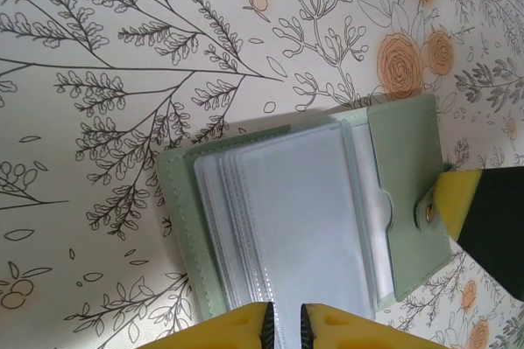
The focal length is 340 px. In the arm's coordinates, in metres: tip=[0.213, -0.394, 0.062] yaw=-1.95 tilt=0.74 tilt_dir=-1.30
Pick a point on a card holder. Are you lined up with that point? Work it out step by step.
Card holder: at (178, 211)
Where the gripper would land if lowered vertically: (229, 287)
Gap right in the picture ~ -0.016 m
Gap up in the picture ~ 0.028 m
Picture right, in the arm's axes = (cos(yaw), sin(yaw)) = (cos(-1.95), sin(-1.95)) = (-0.370, -0.929)
Picture up, in the arm's axes = (-sin(yaw), cos(yaw)) = (0.929, -0.370)
Move = gap right * picture right + gap up * picture up = -0.016 * (-0.370, -0.929) + 0.028 * (0.929, -0.370) = (0.032, 0.005) m
Target = tip + move = (0.213, -0.394) + (0.032, 0.005) = (0.245, -0.389) m
Distance to move = sqrt(0.032**2 + 0.005**2) = 0.032 m
Lined up (within 0.02 m)? 0.032 >= 0.02, so no
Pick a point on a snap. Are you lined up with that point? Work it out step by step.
Snap: at (428, 212)
Where the gripper would land if lowered vertically: (229, 287)
Gap right in the picture ~ 0.129 m
Gap up in the picture ~ 0.018 m
Picture right, in the arm's axes = (cos(yaw), sin(yaw)) = (cos(-1.95), sin(-1.95)) = (-0.370, -0.929)
Picture up, in the arm's axes = (-sin(yaw), cos(yaw)) = (0.929, -0.370)
Move = gap right * picture right + gap up * picture up = 0.129 * (-0.370, -0.929) + 0.018 * (0.929, -0.370) = (-0.031, -0.127) m
Target = tip + move = (0.213, -0.394) + (-0.031, -0.127) = (0.182, -0.521) m
Distance to move = sqrt((-0.031)**2 + (-0.127)**2) = 0.131 m
Lined up (within 0.02 m)? 0.131 >= 0.02, so no
